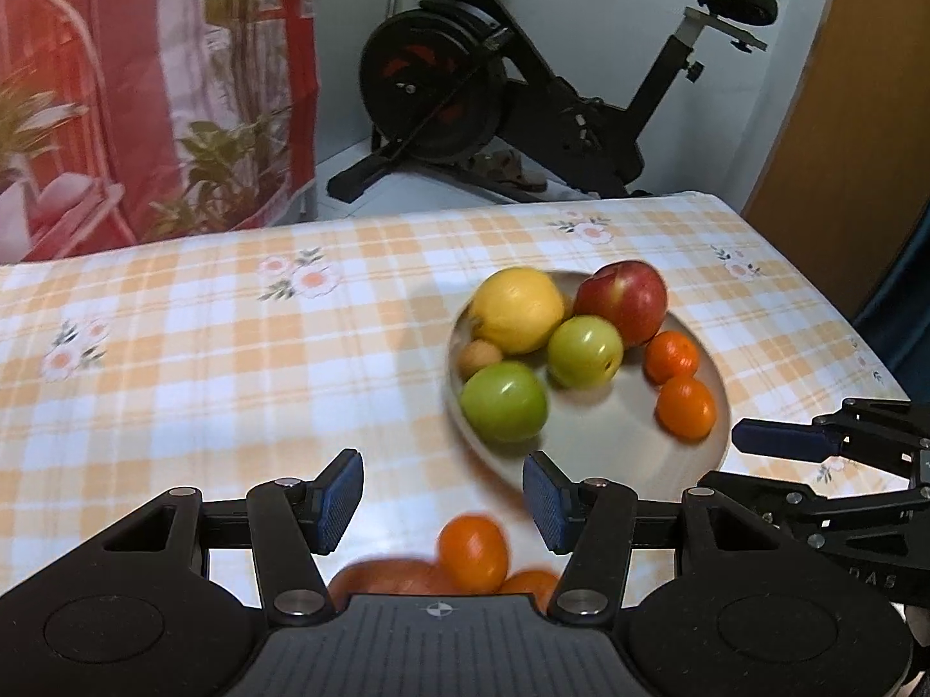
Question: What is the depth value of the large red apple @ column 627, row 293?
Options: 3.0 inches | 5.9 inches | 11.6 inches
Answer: 11.6 inches

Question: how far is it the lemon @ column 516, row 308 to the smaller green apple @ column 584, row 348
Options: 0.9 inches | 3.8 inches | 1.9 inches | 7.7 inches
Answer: 1.9 inches

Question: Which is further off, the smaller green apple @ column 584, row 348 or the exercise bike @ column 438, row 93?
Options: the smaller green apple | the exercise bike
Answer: the exercise bike

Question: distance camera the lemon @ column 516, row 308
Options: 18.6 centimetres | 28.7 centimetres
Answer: 28.7 centimetres

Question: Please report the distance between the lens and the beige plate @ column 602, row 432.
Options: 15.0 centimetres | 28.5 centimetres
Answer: 28.5 centimetres

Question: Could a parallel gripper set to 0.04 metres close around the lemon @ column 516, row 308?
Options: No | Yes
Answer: No

